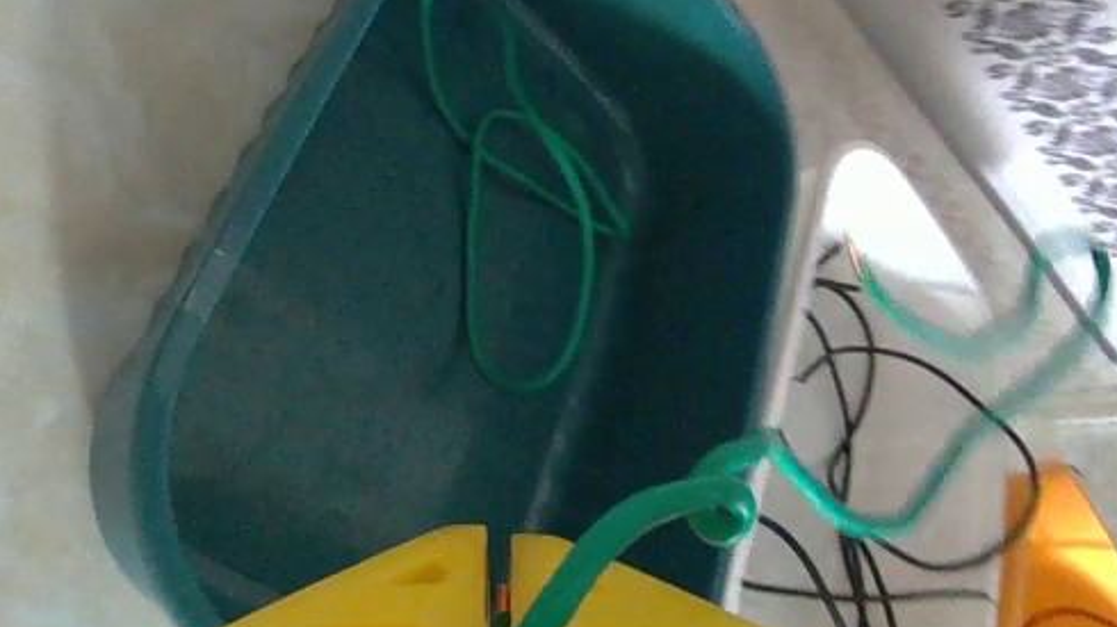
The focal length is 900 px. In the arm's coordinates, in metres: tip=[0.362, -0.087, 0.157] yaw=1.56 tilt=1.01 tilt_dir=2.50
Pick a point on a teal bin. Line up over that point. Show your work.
Teal bin: pixel (671, 1)
Going straight down, the gripper lands at: (175, 558)
Gap right in the image ≈ 0.155 m
Gap up in the image ≈ 0.177 m
Image right, in the arm's axes = (cos(yaw), sin(yaw)) = (cos(1.56), sin(1.56)) = (0.011, 1.000)
Image up, in the arm's axes = (-sin(yaw), cos(yaw)) = (-1.000, 0.011)
Move = gap right × image right + gap up × image up = 0.155 × (0.011, 1.000) + 0.177 × (-1.000, 0.011) = (-0.175, 0.157) m
New position = tip + move = (0.362, -0.087) + (-0.175, 0.157) = (0.187, 0.070) m
Length of the move = √((-0.175)² + 0.157²) = 0.235 m
Already lined up (within 0.02 m)? 0.235 ≥ 0.02, so no
